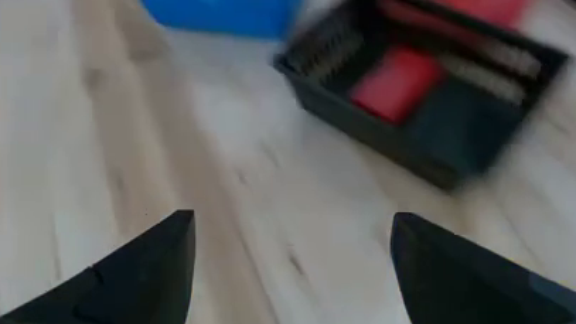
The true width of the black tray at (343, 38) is 15.3 centimeters.
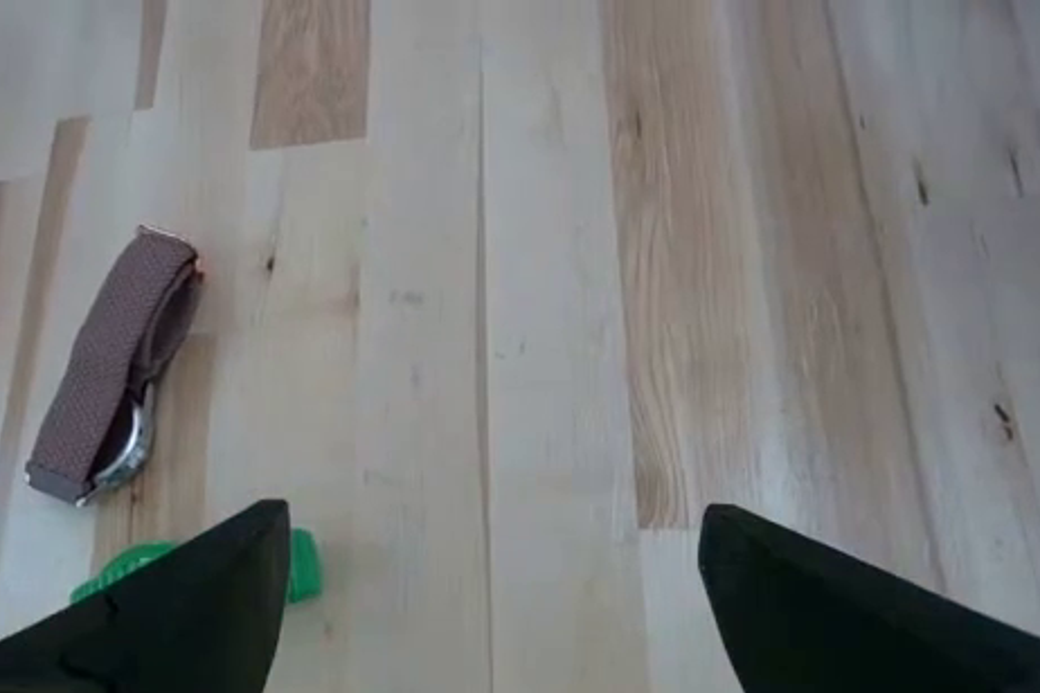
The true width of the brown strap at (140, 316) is 2.5 centimeters.
